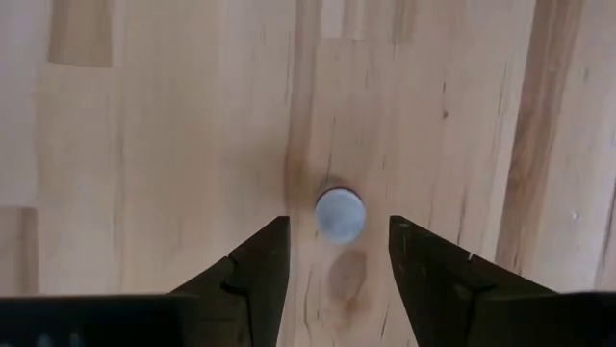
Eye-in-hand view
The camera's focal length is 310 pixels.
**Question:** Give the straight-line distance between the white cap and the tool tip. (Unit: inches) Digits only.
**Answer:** 0.3

